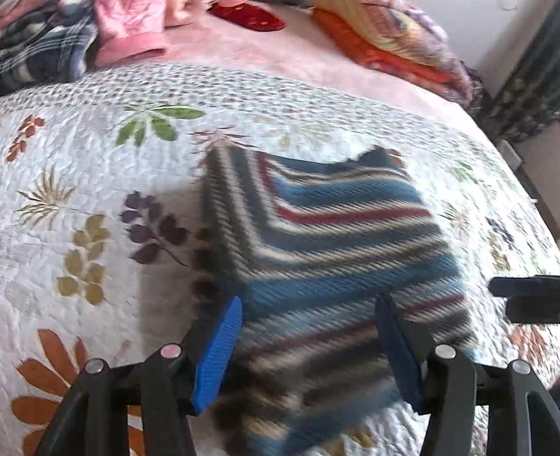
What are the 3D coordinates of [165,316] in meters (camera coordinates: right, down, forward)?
(-0.081, 0.060, 0.174)

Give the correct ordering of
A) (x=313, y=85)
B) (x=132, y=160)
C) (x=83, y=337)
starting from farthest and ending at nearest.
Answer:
(x=313, y=85) → (x=132, y=160) → (x=83, y=337)

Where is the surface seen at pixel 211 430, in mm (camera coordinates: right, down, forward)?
(-45, 122, 131)

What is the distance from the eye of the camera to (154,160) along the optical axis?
255 mm

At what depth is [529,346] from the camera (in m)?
0.239

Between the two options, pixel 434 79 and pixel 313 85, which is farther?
pixel 434 79

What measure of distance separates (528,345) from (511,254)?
184 millimetres

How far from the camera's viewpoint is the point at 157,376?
0.064 m

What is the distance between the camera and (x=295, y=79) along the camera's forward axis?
482 millimetres

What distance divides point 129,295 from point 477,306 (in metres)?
0.359

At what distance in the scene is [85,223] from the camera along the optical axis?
0.641 feet

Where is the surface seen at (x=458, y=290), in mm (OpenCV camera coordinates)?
(129, 46, 168)

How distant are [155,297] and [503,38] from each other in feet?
9.903

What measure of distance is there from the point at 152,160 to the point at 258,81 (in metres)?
0.270

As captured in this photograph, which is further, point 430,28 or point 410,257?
point 430,28

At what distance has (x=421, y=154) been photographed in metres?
0.450

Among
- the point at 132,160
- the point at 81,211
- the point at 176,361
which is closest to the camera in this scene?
the point at 176,361

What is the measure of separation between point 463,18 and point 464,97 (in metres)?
1.557

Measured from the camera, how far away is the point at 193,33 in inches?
21.68

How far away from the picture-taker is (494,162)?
0.585 meters

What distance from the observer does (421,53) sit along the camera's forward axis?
0.642m

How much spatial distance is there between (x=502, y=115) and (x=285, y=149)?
247.4cm

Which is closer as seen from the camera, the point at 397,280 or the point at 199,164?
the point at 397,280
